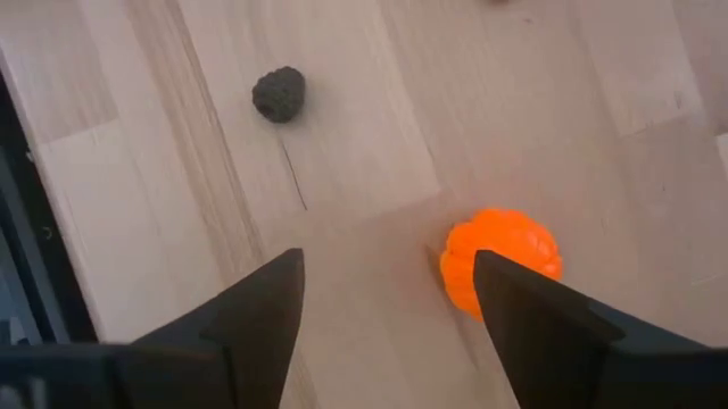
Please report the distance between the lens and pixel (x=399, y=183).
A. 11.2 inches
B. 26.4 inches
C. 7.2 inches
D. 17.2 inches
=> C.
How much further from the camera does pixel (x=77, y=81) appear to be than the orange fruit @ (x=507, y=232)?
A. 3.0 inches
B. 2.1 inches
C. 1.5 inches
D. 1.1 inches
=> D.
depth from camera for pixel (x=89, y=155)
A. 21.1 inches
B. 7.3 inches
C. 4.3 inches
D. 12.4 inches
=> B.
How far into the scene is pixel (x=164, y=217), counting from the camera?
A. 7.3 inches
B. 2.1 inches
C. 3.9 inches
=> A.
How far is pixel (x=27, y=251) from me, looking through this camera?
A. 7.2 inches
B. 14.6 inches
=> A.
